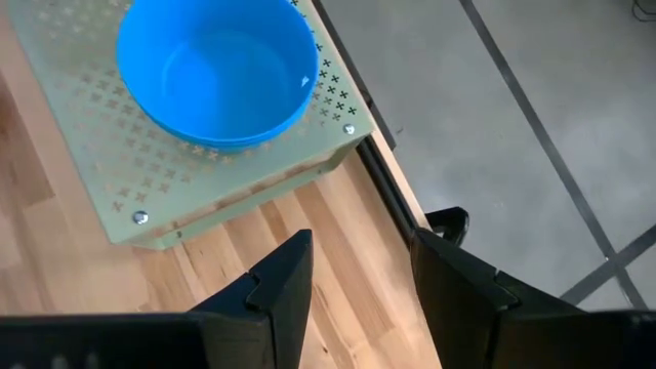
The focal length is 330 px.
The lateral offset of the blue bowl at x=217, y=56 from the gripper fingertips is 9.7 cm to the left.
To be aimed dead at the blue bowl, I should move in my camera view up.
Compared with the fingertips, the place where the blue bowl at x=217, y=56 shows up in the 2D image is higher.
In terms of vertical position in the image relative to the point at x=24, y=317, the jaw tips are further up.
